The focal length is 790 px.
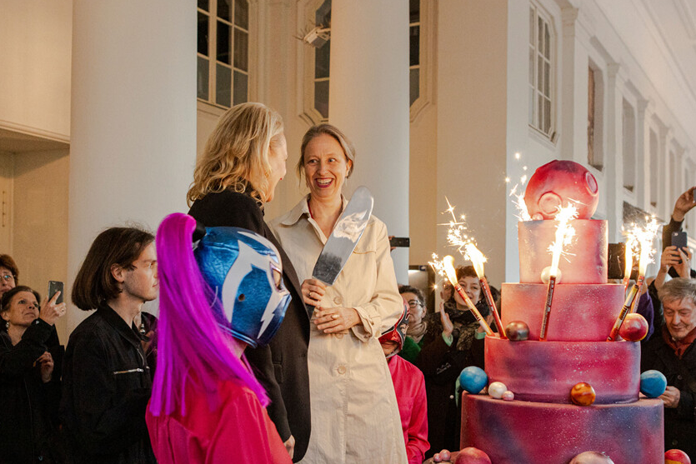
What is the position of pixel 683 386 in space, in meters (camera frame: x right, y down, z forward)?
(1.56, 0.72, 3.70)

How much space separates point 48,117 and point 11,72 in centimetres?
51

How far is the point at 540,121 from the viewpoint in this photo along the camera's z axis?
34.7 ft

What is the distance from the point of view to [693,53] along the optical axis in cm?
1748

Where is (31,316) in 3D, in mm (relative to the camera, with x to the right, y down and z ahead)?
(-1698, 451, 4213)

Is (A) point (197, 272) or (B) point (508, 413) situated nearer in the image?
(A) point (197, 272)

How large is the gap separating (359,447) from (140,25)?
232cm

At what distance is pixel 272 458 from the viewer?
1537 millimetres

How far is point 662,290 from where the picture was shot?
3888 millimetres

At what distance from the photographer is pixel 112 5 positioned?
12.3 feet

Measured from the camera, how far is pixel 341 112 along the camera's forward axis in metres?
6.14

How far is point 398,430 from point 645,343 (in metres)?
1.78

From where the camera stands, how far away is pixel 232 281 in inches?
62.1

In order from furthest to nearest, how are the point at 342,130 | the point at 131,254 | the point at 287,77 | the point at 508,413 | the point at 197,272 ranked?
the point at 287,77
the point at 342,130
the point at 131,254
the point at 508,413
the point at 197,272

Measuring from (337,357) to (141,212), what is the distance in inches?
61.2

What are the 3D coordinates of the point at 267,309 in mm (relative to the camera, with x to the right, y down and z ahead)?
(-164, 159, 1620)

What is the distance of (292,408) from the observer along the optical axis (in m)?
2.27

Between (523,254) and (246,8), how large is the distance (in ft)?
27.4

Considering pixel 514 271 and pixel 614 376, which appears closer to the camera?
pixel 614 376

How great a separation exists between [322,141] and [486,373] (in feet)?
3.42

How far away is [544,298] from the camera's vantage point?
2.09 meters

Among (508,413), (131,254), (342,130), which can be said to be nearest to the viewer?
(508,413)

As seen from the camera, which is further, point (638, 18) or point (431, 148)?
point (638, 18)
